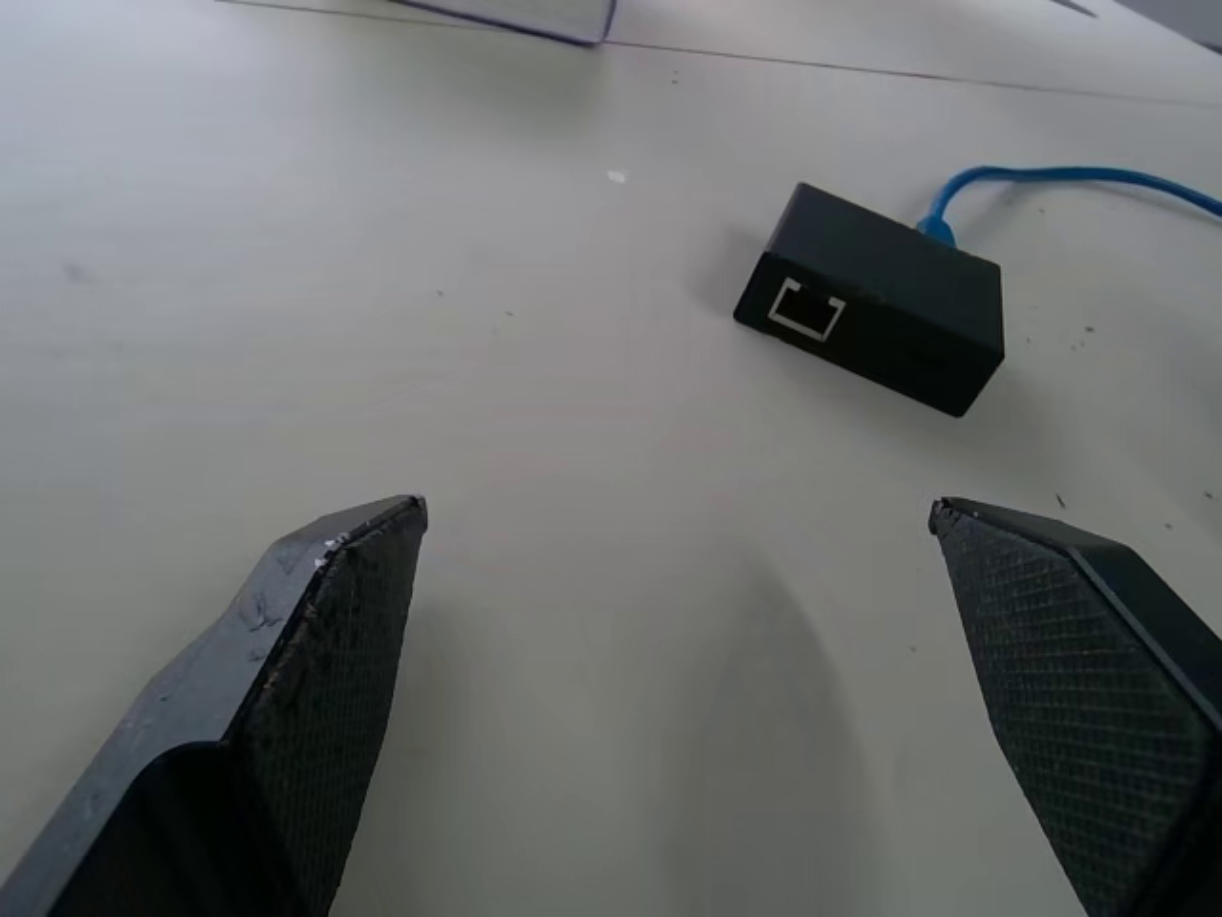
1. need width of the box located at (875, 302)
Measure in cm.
5.7 cm
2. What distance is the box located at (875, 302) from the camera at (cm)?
16.9 cm
